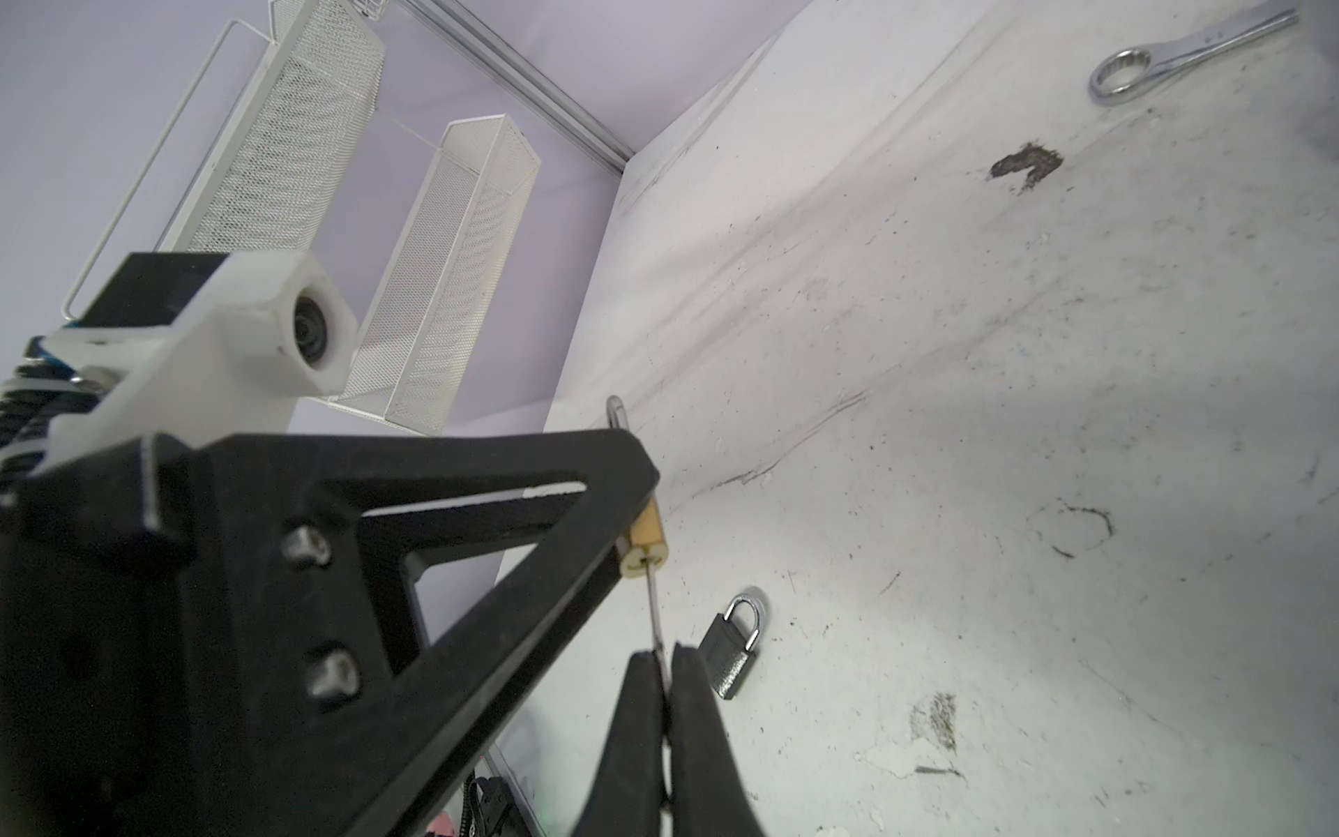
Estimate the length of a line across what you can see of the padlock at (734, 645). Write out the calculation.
Physical size ≈ 3.0 cm
Edge pixels: (707, 631), (755, 656)
Apparent size = sqrt((755 - 707)^2 + (656 - 631)^2) = 54 px
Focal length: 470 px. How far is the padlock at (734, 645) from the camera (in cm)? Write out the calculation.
Distance = focal length * physical size / apparent size = 470 * 3.0 / 54 = 26.1 cm
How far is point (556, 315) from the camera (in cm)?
68.9
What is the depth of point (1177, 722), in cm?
14.2
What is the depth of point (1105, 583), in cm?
16.4
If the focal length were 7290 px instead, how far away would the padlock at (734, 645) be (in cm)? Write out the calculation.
Distance = focal length * physical size / apparent size = 7290 * 3.0 / 54 = 405.0 cm
